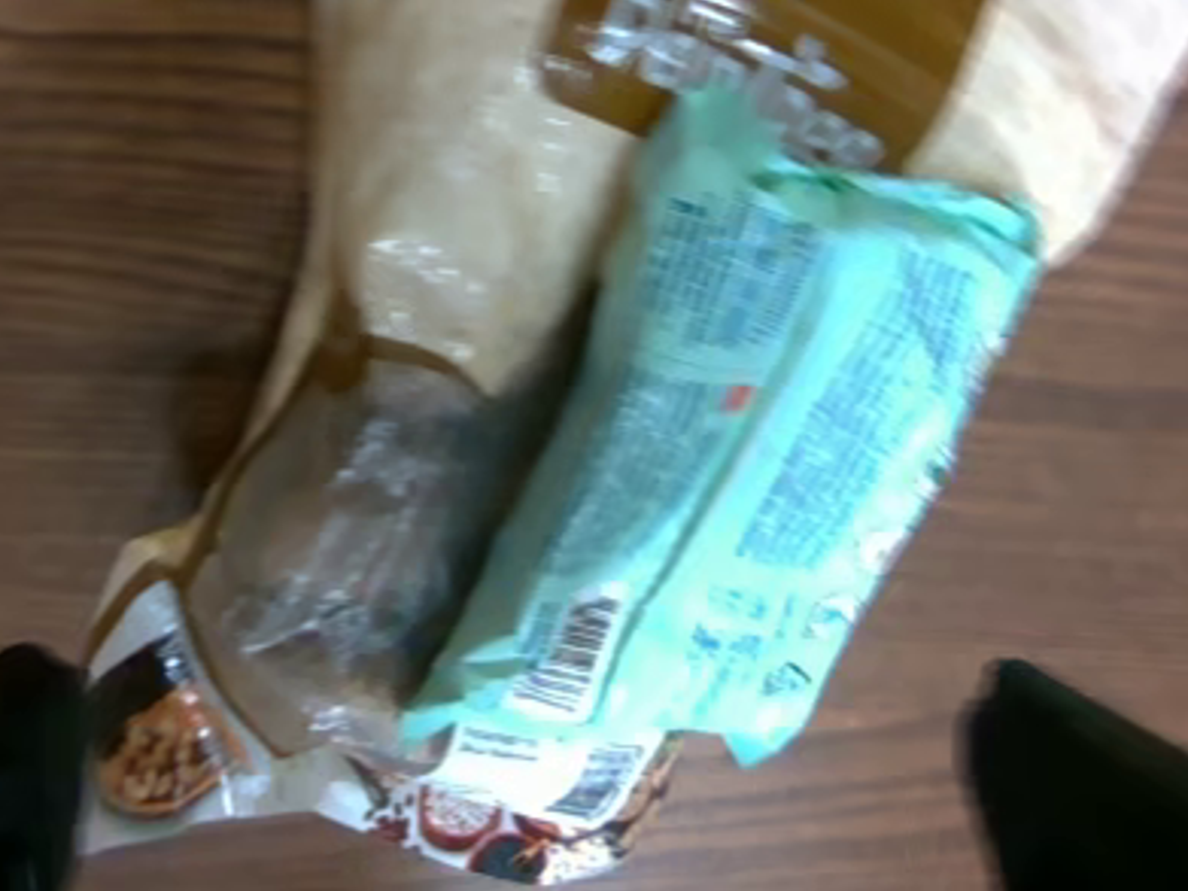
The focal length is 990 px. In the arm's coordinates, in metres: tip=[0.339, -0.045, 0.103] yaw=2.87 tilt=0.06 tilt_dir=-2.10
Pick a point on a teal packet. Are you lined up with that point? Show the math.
Teal packet: pixel (812, 287)
Spot straight below the gripper: (506, 379)
Error right in the picture ≈ 0.047 m
Error up in the picture ≈ 0.019 m
Picture right, in the arm's axes = (cos(yaw), sin(yaw)) = (cos(2.87), sin(2.87)) = (-0.963, 0.268)
Picture up, in the arm's axes = (-sin(yaw), cos(yaw)) = (-0.268, -0.963)
Move = error right × picture right + error up × picture up = 0.047 × (-0.963, 0.268) + 0.019 × (-0.268, -0.963) = (-0.050, -0.006) m
Target = tip + move = (0.339, -0.045) + (-0.050, -0.006) = (0.289, -0.051) m
Distance to move = √((-0.050)² + (-0.006)²) = 0.050 m
Lined up (within 0.02 m)? 0.050 ≥ 0.02, so no
